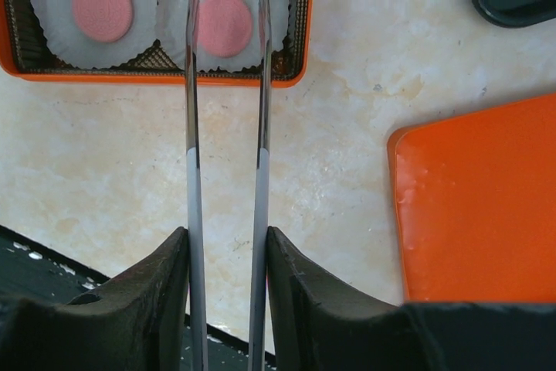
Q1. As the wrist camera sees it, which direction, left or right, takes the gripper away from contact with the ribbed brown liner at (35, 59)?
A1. Right.

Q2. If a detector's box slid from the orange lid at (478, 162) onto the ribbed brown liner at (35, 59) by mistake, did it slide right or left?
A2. Left.

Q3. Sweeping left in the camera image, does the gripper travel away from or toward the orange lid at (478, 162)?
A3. Away from.

